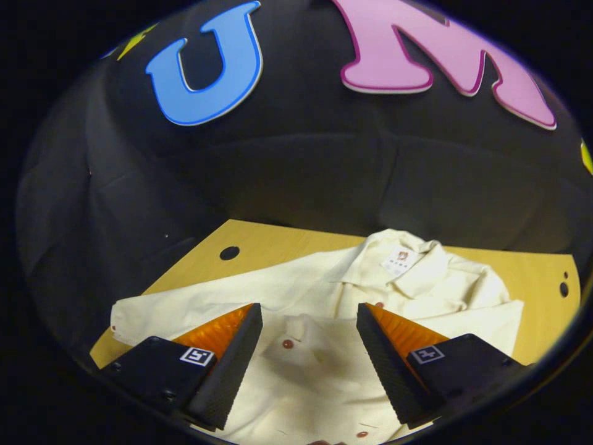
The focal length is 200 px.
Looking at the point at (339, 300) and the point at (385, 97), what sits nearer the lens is the point at (385, 97).
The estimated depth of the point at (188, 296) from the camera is 35.3cm.
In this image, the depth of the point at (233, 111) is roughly 29.4cm.
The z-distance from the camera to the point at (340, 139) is 27.4cm.
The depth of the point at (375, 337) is 9.1cm.
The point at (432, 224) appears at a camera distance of 31.3cm.
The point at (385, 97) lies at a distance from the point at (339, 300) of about 35.1cm.
